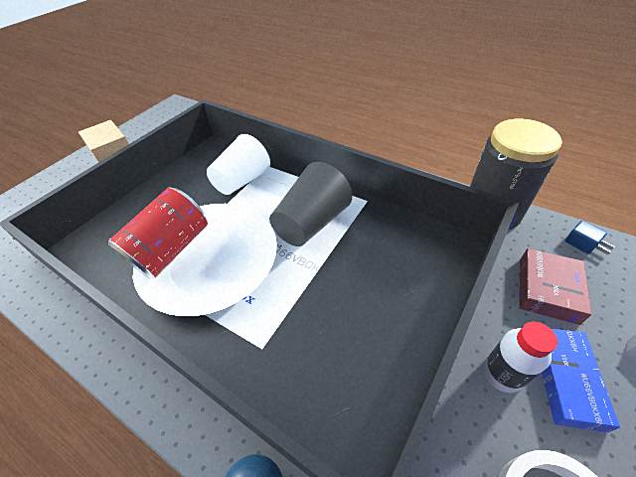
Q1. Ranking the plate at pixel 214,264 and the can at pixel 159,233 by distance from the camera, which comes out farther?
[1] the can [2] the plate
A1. [2]

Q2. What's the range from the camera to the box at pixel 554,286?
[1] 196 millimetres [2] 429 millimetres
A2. [2]

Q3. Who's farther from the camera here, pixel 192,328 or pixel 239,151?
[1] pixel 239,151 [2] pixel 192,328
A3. [1]

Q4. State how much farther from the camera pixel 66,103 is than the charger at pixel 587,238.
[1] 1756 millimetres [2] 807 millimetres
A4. [1]

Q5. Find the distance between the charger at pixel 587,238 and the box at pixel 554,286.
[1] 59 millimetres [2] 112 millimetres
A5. [2]

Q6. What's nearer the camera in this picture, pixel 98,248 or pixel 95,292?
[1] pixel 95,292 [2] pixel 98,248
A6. [1]

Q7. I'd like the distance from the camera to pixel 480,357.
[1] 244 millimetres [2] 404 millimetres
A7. [2]

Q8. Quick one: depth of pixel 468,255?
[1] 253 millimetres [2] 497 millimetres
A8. [2]

